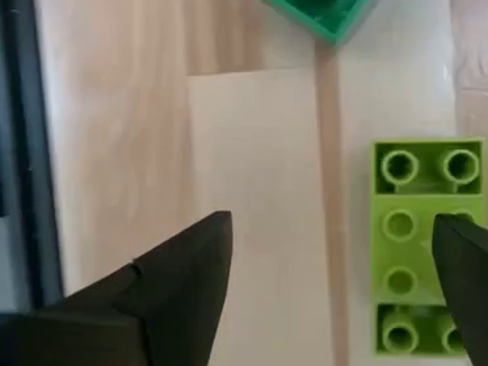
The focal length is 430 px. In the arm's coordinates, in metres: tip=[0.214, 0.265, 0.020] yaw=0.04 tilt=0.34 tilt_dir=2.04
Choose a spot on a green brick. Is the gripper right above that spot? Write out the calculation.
Green brick: at (427, 172)
Going straight down, the gripper lands at: (340, 207)
Error right in the image ≈ 0.026 m
Error up in the image ≈ 0.013 m
Image right, in the arm's axes = (cos(yaw), sin(yaw)) = (cos(0.04), sin(0.04)) = (0.999, 0.040)
Image up, in the arm's axes = (-sin(yaw), cos(yaw)) = (-0.040, 0.999)
Move = error right · image right + error up · image up = 0.026 · (0.999, 0.040) + 0.013 · (-0.040, 0.999) = (0.025, 0.014) m
New position = tip + move = (0.214, 0.265) + (0.025, 0.014) = (0.239, 0.279) m
Length of the move = √(0.025² + 0.014²) = 0.029 m
Lined up (within 0.02 m)? 0.029 ≥ 0.02, so no
